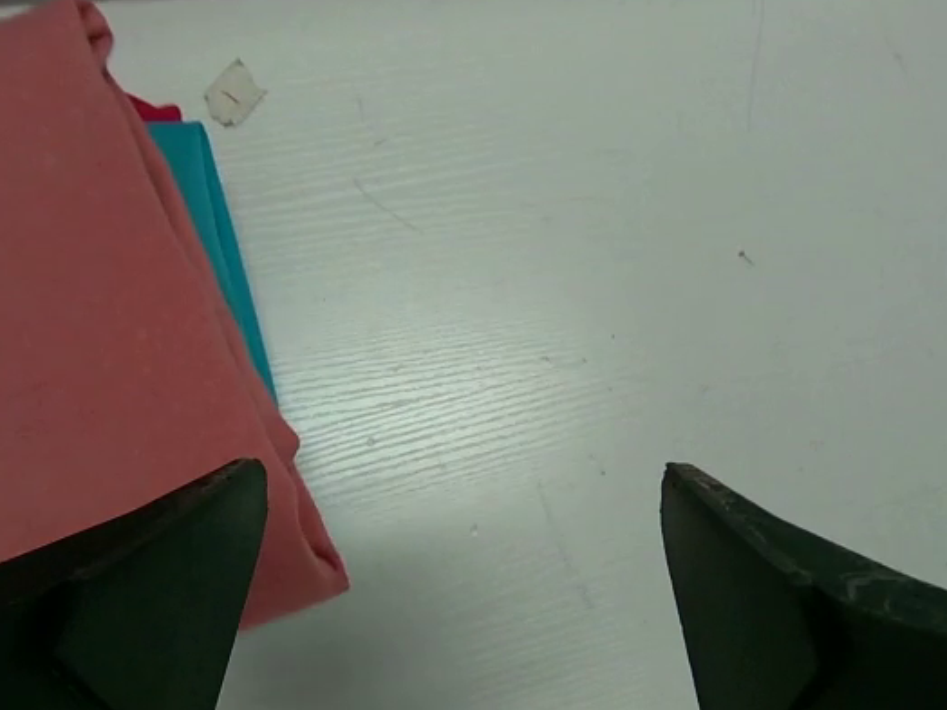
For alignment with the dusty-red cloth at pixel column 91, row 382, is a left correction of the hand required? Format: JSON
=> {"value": true}
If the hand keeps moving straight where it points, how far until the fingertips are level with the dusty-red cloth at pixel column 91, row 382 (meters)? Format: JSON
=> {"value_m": 0.060}
